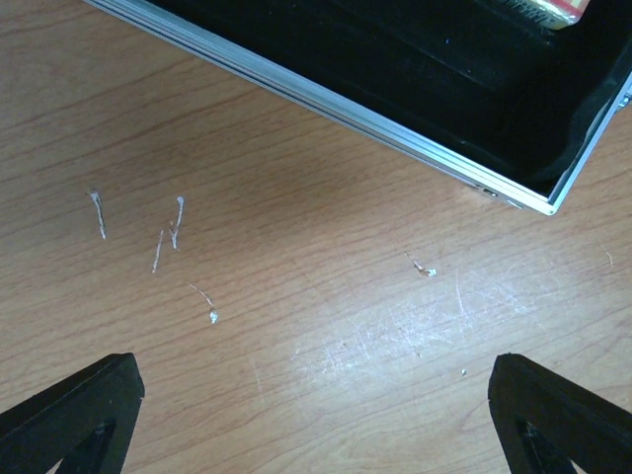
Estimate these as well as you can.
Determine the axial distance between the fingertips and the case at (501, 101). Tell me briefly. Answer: The axial distance from the jaws to the case at (501, 101) is 8.0 cm.
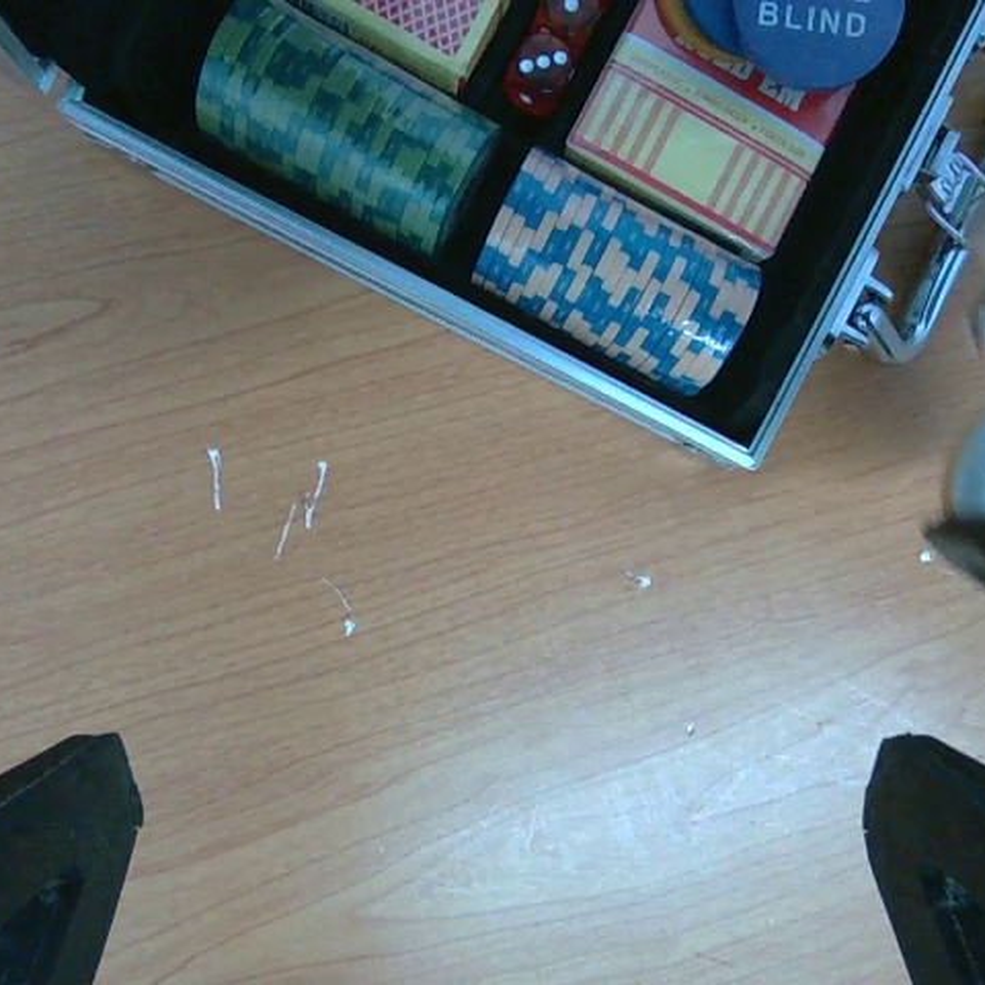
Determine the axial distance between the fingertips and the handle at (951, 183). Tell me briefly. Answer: The axial distance from the jaws to the handle at (951, 183) is 17.5 cm.
